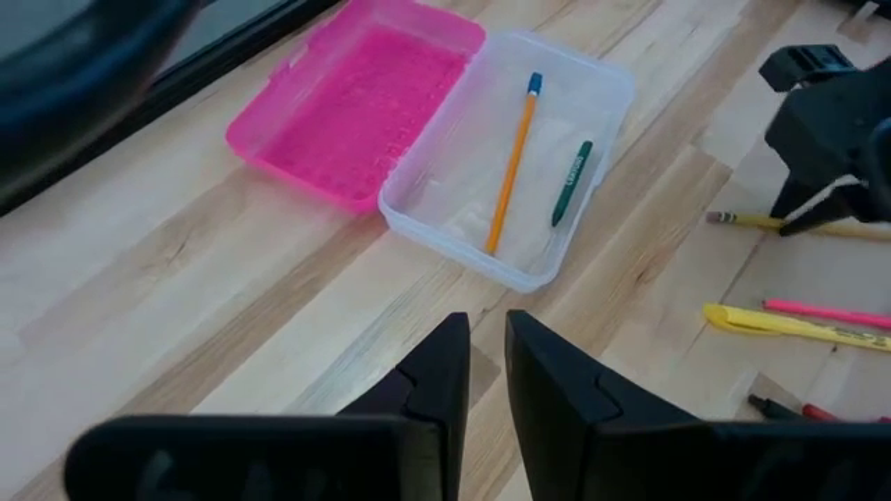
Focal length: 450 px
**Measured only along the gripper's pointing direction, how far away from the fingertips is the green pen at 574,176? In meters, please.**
0.265 meters ahead.

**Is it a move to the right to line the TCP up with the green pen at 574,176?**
Yes.

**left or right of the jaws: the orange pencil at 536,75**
The answer is right.

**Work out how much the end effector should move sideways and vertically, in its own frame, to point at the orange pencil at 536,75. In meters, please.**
It's 0.068 meters right and 0.069 meters up in the gripper's frame.

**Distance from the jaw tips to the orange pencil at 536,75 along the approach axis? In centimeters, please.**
Close to 34.0 centimeters.

